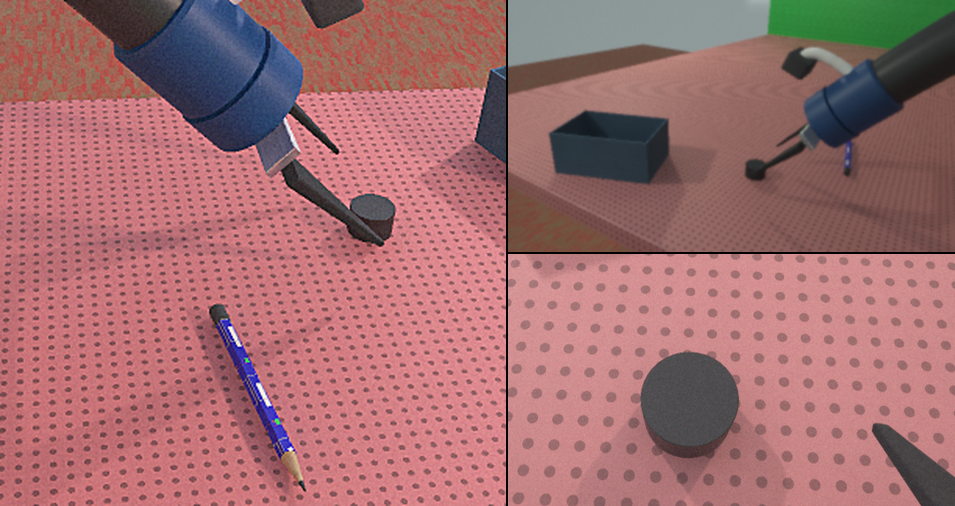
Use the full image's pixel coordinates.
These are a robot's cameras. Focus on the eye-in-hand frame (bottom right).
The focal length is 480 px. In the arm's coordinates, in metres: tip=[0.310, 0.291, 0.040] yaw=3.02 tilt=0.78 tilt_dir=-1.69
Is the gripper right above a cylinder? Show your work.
Cylinder: at (689, 404)
Going straight down, the gripper lands at: (689, 433)
Offset right in the image ≈ 0.000 m
Offset up in the image ≈ 0.009 m
Image right, in the arm's axes = (cos(yaw), sin(yaw)) = (cos(3.02), sin(3.02)) = (-0.993, 0.121)
Image up, in the arm's axes = (-sin(yaw), cos(yaw)) = (-0.121, -0.993)
Move = offset right × image right + offset up × image up = 0.000 × (-0.993, 0.121) + 0.009 × (-0.121, -0.993) = (-0.001, -0.009) m
Target = tip + move = (0.310, 0.291) + (-0.001, -0.009) = (0.309, 0.282) m
Distance to move = √((-0.001)² + (-0.009)²) = 0.009 m
Lined up (within 0.02 m)? 0.009 < 0.02, so yes
